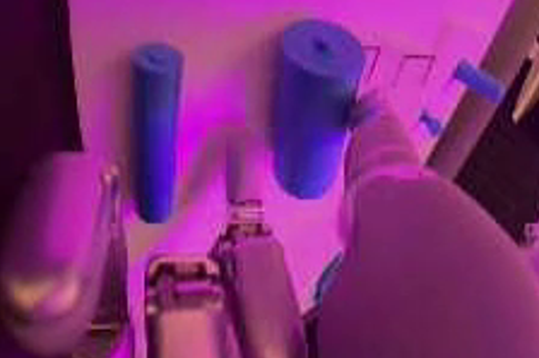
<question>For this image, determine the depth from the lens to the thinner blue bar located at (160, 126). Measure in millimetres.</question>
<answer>About 87mm.</answer>
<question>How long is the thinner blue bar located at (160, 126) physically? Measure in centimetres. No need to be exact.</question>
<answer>About 5cm.</answer>
